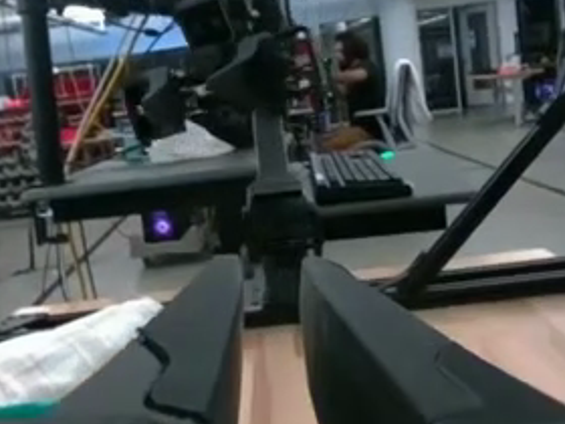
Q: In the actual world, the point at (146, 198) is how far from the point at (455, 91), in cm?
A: Somewhere around 460.7 cm.
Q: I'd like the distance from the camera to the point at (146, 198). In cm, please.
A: Maybe 113.2 cm.
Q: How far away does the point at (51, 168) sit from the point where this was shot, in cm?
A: It's about 114.7 cm away.
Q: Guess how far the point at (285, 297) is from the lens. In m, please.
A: Approximately 0.786 m.
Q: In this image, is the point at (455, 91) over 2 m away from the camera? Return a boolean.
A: true
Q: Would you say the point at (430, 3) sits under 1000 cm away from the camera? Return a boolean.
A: true
